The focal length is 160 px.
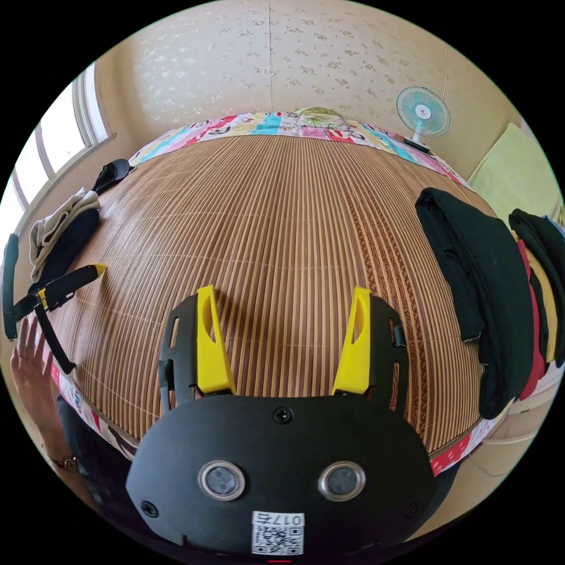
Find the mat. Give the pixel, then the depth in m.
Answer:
(282,206), 0.227 m

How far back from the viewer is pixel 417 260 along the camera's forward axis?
184 mm

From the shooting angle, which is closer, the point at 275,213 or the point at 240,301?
the point at 240,301

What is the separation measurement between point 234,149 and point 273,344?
20.98 inches

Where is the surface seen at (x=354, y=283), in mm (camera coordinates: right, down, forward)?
(77, -5, 166)

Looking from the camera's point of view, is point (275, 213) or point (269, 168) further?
point (269, 168)

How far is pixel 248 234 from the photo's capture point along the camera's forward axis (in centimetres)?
19.8

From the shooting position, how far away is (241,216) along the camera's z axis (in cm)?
21.6

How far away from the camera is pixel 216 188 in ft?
0.849

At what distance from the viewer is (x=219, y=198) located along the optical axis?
241 millimetres

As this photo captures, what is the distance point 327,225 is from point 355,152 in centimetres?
42.3

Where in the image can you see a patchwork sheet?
[276, 123]

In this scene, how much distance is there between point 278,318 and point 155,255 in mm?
188

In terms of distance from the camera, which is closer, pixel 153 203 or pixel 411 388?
pixel 411 388

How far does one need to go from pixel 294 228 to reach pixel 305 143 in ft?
1.409

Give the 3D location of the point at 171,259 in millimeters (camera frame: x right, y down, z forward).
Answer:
(-139, -36, 180)

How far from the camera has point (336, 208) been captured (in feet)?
0.750

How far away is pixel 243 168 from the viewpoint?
301mm

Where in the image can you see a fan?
(422,112)

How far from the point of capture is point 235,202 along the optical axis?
234 millimetres
